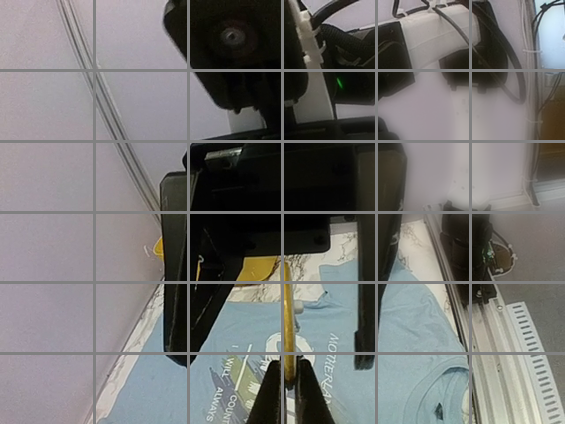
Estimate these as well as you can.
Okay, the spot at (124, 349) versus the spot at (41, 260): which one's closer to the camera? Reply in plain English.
the spot at (41, 260)
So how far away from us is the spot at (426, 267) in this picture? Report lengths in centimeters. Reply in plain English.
Roughly 54.0cm from the viewpoint.
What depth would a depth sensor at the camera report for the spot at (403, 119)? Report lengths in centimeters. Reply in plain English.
Somewhere near 59.5cm.
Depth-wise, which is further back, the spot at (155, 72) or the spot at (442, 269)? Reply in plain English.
The spot at (155, 72) is deeper.
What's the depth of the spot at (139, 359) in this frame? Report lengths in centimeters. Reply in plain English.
Close to 55.3cm.
